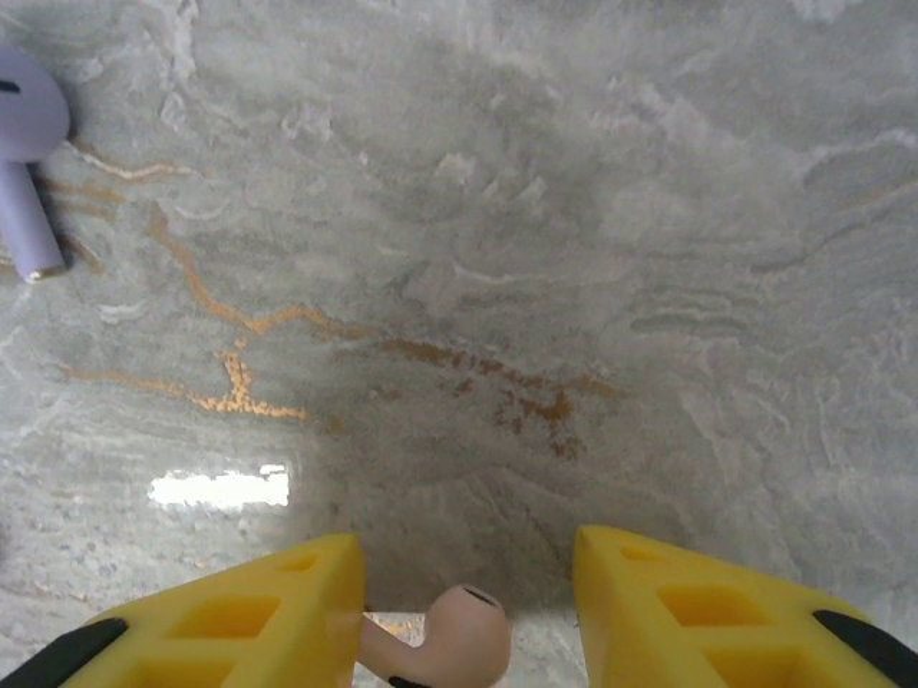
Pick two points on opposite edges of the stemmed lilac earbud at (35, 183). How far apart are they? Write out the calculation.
Real span ≈ 3.1 cm
Endpoints: (35, 60), (35, 280)
Span in the image = 280 − 60 = 220 px
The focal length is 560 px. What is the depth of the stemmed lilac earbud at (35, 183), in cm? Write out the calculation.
Depth = focal length × real span / span in the image = 560 × 3.1 / 220 = 7.9 cm
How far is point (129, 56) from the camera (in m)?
0.080
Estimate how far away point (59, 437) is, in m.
0.095
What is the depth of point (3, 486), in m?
0.098
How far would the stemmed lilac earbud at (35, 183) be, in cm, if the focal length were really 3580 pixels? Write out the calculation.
Depth = focal length × real span / span in the image = 3580 × 3.1 / 220 = 50.4 cm
